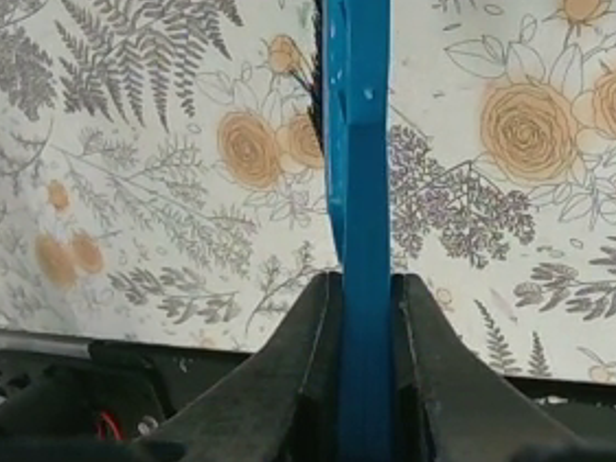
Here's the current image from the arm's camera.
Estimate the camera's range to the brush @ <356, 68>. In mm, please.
Around 148 mm

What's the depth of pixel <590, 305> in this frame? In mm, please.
Around 329 mm

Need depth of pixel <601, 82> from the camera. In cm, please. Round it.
Around 29 cm

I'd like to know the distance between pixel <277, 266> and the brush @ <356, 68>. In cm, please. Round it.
Around 29 cm

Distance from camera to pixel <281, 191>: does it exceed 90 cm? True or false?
False

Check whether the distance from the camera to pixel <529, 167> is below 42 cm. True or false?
True

